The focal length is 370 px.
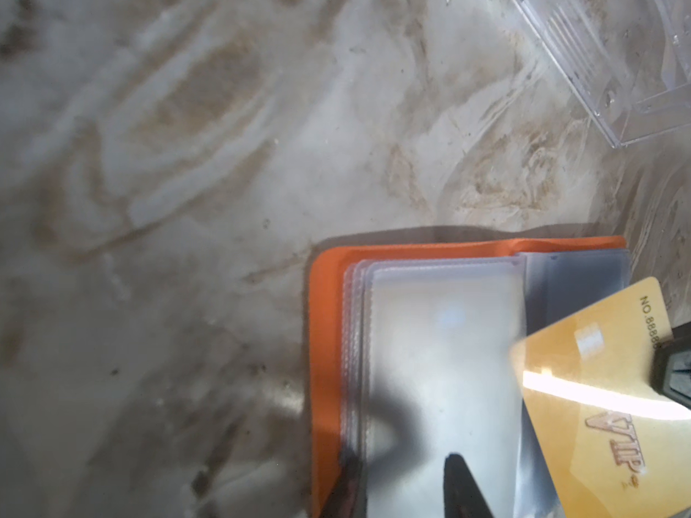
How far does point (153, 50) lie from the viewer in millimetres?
77

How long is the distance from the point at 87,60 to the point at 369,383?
81 millimetres

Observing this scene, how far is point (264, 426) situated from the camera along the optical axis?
0.302 ft

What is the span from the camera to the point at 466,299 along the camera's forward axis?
101 mm

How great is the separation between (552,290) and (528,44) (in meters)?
0.081

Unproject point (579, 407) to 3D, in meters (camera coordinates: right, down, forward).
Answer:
(0.079, 0.047, 0.113)

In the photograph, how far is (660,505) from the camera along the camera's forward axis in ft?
0.375

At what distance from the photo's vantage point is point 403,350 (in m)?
0.095

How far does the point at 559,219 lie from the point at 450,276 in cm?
7.2

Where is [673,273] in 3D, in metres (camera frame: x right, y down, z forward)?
(0.197, 0.008, 0.194)

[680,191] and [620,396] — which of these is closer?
[620,396]

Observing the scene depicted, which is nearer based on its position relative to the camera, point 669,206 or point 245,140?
point 245,140

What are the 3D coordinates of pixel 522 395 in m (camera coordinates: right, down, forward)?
(0.059, 0.043, 0.115)

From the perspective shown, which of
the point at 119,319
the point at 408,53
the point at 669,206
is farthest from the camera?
the point at 669,206

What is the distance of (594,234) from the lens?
151 millimetres

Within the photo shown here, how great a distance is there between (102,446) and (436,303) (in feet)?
0.250

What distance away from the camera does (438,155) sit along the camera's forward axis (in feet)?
0.356

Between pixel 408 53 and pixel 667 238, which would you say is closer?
pixel 408 53

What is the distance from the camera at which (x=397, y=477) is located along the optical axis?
3.83 inches

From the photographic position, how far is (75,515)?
78mm

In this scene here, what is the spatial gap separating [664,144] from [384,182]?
18.1cm

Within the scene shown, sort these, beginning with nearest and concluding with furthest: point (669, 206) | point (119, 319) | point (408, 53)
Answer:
1. point (119, 319)
2. point (408, 53)
3. point (669, 206)

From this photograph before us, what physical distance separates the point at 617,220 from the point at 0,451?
0.695 ft
